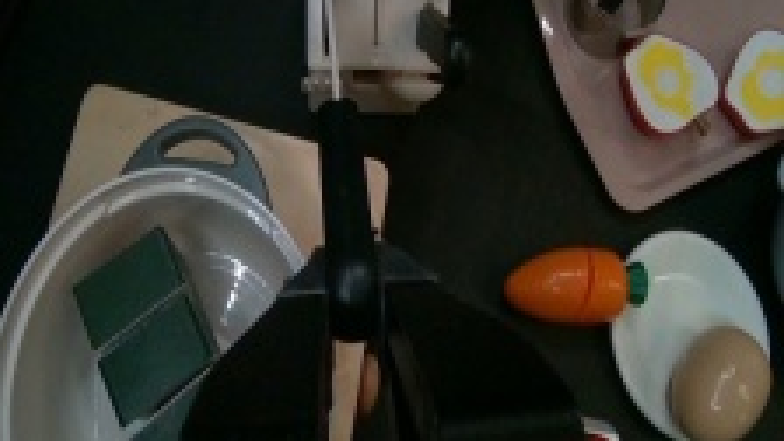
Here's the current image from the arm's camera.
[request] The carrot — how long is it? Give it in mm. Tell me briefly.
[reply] Probably 78 millimeters.
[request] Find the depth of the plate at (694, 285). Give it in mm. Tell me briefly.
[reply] Its depth is about 339 millimeters.
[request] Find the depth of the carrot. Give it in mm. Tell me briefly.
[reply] Its depth is about 314 millimeters.
